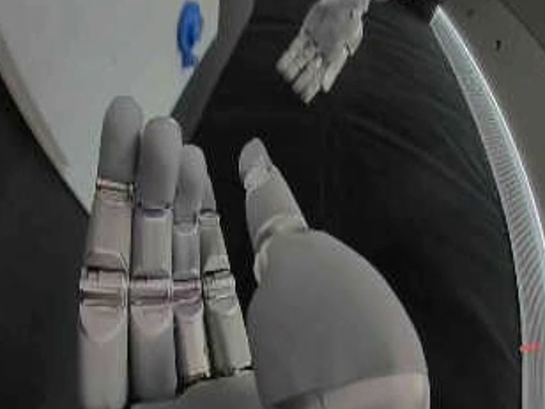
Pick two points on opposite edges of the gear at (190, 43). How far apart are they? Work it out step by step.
Physical size ≈ 7.5 cm
Endpoints: (190, 0), (190, 68)
Size in pixels = 68 - 0 = 68 px
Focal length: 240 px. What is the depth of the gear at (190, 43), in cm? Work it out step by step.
Distance = focal length × physical size / size in pixels = 240 × 7.5 / 68 = 26.5 cm
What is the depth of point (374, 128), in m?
1.008
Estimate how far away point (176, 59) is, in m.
0.269
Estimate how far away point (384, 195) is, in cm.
86.3
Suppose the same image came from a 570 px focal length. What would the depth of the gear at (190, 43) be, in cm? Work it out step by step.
Distance = focal length × physical size / size in pixels = 570 × 7.5 / 68 = 62.9 cm
